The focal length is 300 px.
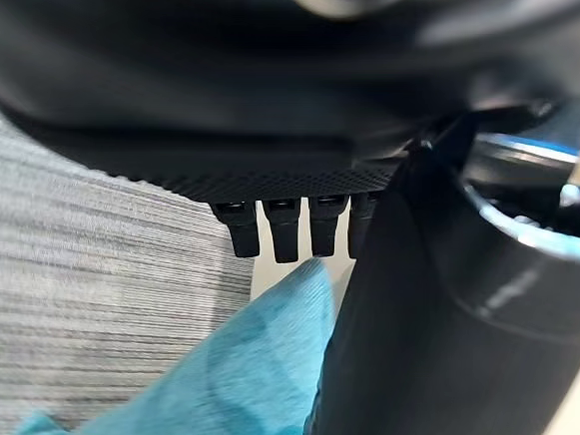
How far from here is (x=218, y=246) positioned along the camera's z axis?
55.6 cm

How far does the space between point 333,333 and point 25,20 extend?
3.66 inches

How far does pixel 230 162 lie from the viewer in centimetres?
7.1

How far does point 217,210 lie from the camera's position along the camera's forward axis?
0.376 feet

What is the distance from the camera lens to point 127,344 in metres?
0.430

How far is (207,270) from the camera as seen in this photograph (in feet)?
1.739

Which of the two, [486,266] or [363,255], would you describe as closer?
[486,266]

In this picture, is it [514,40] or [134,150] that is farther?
[134,150]

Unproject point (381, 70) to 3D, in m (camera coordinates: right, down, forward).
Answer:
(0.016, -0.025, 0.051)

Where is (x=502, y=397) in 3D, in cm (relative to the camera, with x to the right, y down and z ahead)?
(4.2, 3.6, 5.8)

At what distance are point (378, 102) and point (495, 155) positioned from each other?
26 millimetres

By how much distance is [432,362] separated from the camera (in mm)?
61

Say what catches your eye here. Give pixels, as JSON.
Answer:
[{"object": "cushion", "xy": [229, 390]}]

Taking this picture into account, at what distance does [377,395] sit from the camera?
70 millimetres

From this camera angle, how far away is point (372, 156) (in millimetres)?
71

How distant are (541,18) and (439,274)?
0.044m
